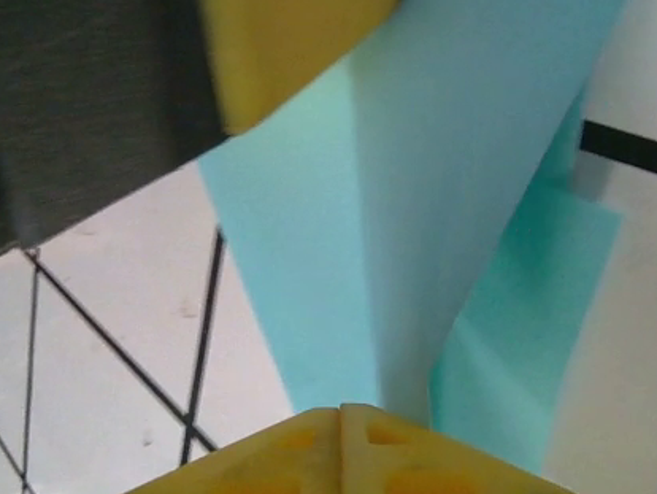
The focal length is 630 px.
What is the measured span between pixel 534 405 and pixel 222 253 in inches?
3.04

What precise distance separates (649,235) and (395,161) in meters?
0.041

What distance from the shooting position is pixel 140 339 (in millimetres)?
177

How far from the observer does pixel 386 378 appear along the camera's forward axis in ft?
0.368

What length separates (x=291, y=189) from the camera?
125 mm

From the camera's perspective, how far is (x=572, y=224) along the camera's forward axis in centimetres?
8.7

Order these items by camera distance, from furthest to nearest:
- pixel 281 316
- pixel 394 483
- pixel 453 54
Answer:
pixel 281 316 > pixel 453 54 > pixel 394 483

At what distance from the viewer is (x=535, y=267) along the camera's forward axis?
0.299ft

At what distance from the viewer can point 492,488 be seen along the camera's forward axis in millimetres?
68

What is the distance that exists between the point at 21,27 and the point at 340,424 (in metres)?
0.064

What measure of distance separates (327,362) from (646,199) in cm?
6.6

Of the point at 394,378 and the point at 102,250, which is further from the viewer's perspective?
the point at 102,250

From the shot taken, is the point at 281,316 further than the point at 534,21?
Yes

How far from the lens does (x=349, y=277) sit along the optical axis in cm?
11.7

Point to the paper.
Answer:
[484,61]

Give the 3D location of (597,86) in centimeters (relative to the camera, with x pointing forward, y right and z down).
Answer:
(8.2, 3.6, -2.1)

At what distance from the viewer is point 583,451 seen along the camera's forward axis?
0.091 metres

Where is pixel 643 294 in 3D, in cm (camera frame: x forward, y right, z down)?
(8.2, 4.1, 0.6)
